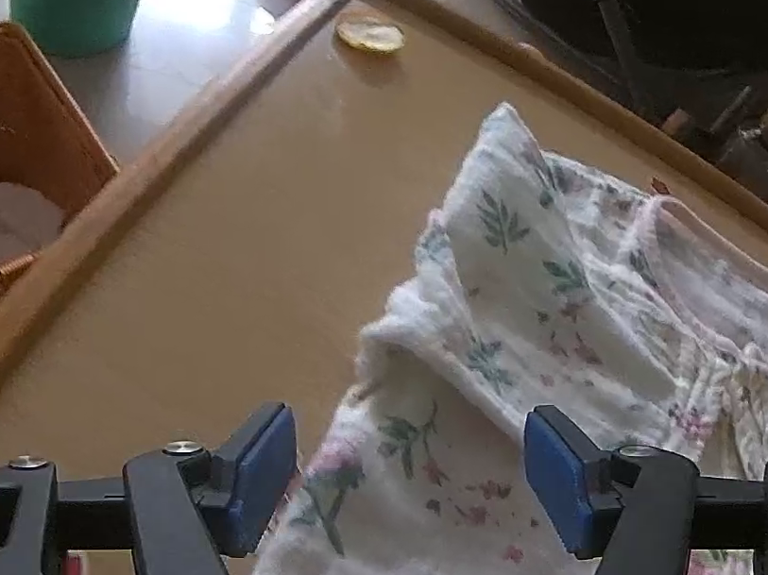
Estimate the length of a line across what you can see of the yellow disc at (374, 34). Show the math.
Real size ≈ 3.5 cm
Opposite edges: (335, 26), (404, 40)
Size in pixels = √((404 - 335)² + (40 - 26)²) = 70 px
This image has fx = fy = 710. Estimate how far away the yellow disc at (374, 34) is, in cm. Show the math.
Distance = focal length × real size / size in pixels = 710 × 3.5 / 70 = 35.5 cm
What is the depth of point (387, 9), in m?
0.368
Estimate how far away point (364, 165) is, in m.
0.285
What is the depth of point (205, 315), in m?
0.212
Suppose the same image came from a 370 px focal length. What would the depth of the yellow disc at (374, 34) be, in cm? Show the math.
Distance = focal length × real size / size in pixels = 370 × 3.5 / 70 = 18.5 cm
